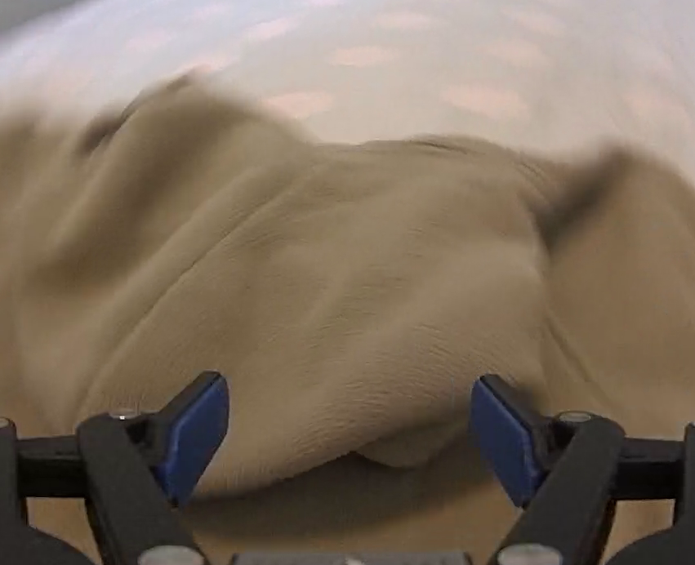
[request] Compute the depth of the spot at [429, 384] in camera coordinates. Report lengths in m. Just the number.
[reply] 0.172
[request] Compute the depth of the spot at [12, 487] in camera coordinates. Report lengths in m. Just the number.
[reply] 0.067
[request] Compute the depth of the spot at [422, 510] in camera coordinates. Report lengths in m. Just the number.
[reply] 0.199
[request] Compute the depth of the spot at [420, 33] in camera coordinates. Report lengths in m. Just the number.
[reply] 0.676
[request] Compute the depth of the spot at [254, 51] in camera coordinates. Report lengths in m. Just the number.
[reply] 0.666
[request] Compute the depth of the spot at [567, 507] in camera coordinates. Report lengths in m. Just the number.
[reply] 0.068
